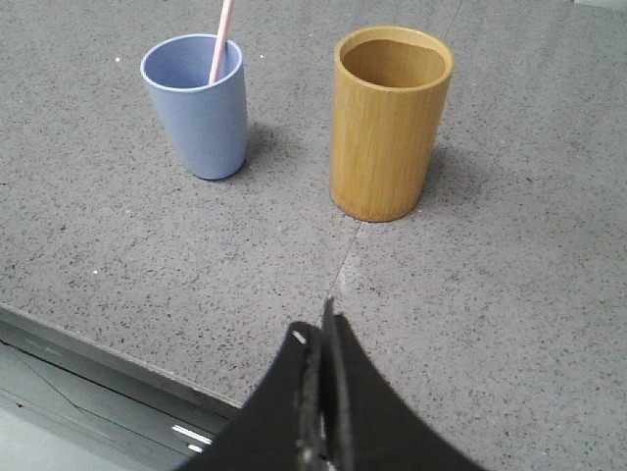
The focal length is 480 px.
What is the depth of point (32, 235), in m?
0.405
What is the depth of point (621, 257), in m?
0.381
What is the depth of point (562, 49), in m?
0.574
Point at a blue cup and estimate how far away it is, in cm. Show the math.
Location: (203, 117)
Endpoints: (189, 34), (200, 177)
Apparent span = √((200 - 189)² + (177 - 34)²) = 143 px
Real span ≈ 11.9 cm
Depth = focal length · real span / apparent span = 480 · 11.9 / 143 = 39.9 cm
